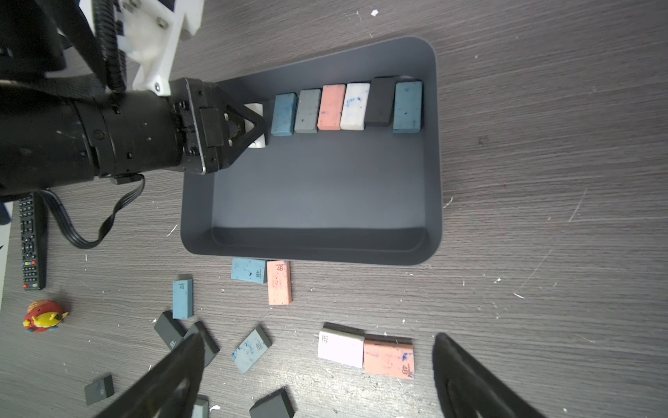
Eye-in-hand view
Suppose the image is mirrored so that its top and bottom trade places. Is the black eraser at (98, 391) then on the left or right side?
left
Where, left or right, would the black eraser at (98, 391) be in a top-bottom flipped copy of the picture?
left
If each object's y is its pixel distance from the top edge of the image, which is nearer zero, the light blue eraser at (249, 270) or the black eraser at (98, 391)?
the light blue eraser
